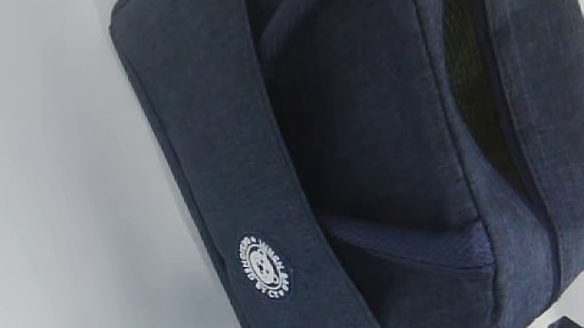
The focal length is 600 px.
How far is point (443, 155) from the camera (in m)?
0.181
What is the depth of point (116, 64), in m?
0.285
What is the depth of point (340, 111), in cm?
20.9
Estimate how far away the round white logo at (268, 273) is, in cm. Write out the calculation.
True size ≈ 3.1 cm
Opposite edges: (240, 241), (285, 293)
Size in pixels = sqrt((285 - 240)^2 + (293 - 241)^2) = 69 px
Distance = focal length * true size / size in pixels = 600 * 3.1 / 69 = 27.0 cm
